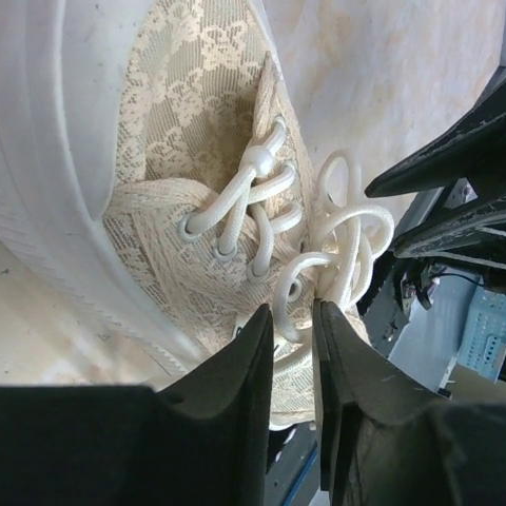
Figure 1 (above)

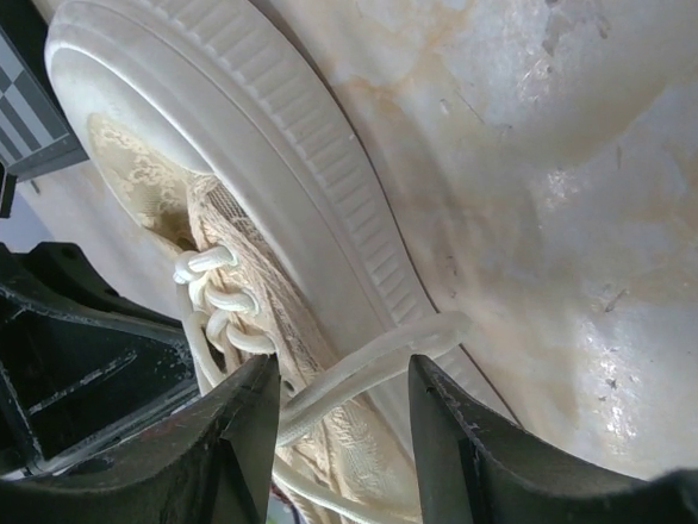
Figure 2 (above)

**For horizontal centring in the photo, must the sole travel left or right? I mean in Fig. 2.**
right

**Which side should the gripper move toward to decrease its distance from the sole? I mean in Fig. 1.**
left

